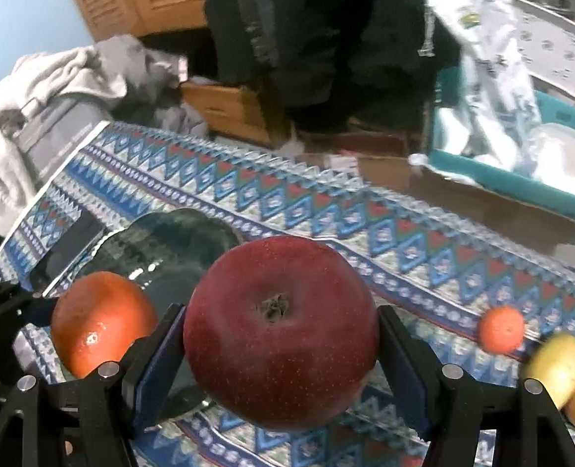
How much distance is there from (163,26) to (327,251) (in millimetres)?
912

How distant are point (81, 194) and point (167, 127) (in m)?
0.48

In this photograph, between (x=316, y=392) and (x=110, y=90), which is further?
(x=110, y=90)

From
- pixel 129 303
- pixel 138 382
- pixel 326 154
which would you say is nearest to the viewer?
pixel 138 382

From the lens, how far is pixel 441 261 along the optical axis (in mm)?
276

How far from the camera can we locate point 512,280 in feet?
0.81

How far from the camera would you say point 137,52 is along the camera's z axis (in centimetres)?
68.9

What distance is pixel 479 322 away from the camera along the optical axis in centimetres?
24.5

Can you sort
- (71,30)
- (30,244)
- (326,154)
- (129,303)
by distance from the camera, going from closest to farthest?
(129,303) < (30,244) < (326,154) < (71,30)

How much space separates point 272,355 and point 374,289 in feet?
0.71

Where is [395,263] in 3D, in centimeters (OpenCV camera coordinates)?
(10.4, 2.9, 28.3)

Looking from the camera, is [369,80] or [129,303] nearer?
[129,303]

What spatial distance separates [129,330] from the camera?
13.0cm

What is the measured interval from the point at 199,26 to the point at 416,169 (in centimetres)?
63.9

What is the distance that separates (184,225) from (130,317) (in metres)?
0.20

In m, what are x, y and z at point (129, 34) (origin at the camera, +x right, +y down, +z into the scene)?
(-0.518, -0.658, 0.754)

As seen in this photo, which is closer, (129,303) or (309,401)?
(309,401)

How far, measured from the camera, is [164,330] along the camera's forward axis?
0.300 ft

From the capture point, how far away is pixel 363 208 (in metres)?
0.30

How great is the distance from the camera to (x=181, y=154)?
426 millimetres

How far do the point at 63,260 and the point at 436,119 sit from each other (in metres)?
0.61

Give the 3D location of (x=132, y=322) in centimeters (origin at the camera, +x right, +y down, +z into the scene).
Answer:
(-7.7, 4.4, 13.3)

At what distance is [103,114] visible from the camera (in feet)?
1.82
